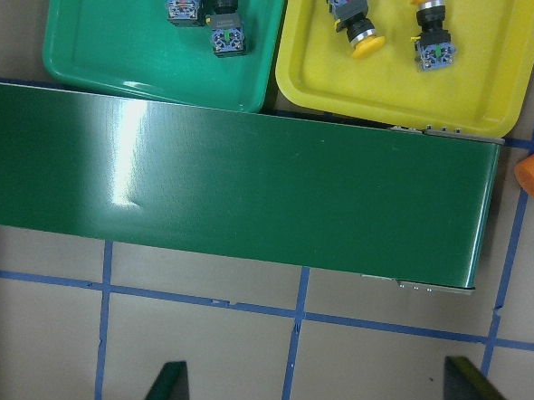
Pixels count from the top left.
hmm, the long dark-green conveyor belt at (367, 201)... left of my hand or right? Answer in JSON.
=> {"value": "right"}
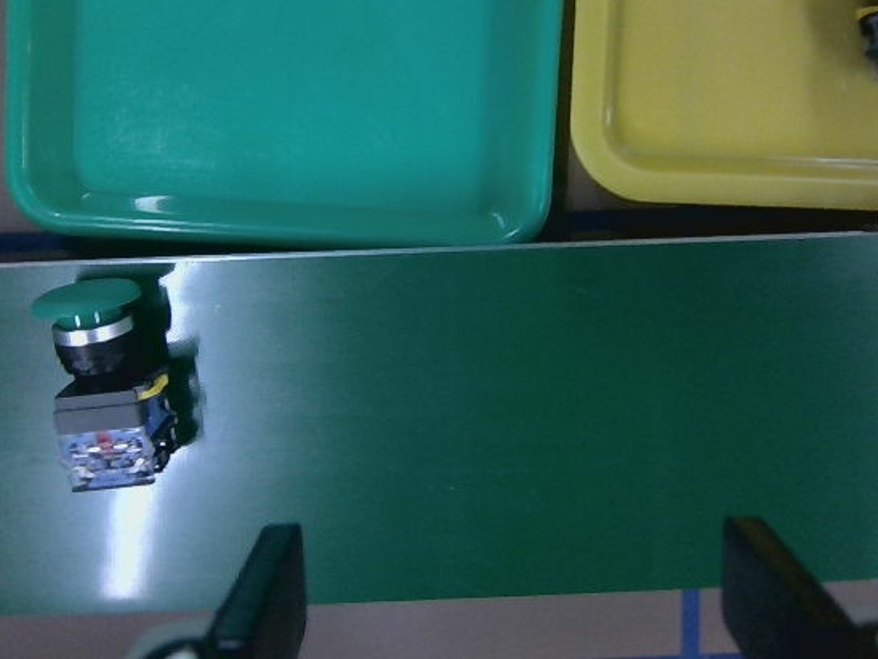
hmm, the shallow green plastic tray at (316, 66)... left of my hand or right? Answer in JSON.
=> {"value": "left"}
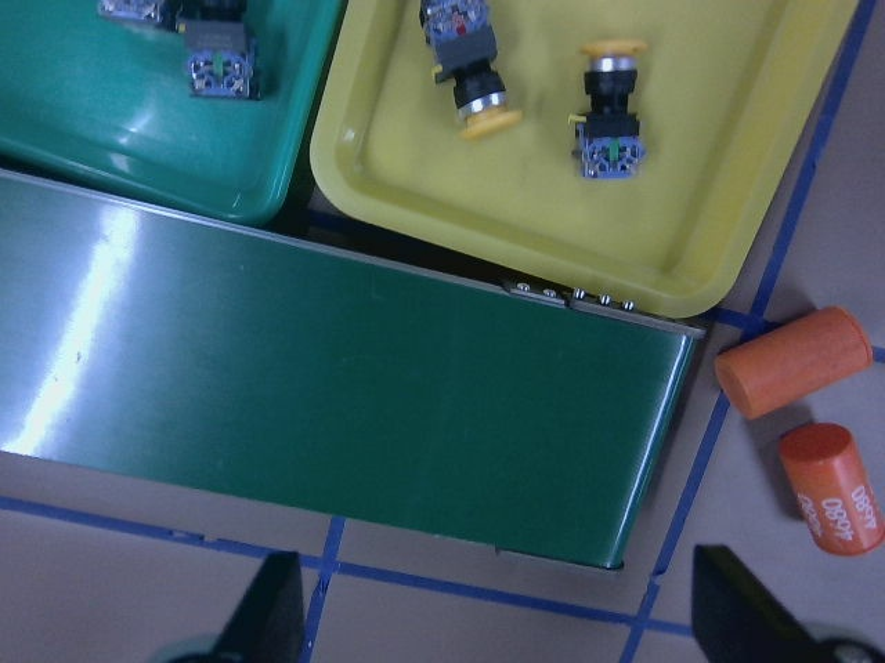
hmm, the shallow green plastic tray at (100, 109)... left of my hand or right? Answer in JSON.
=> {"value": "left"}
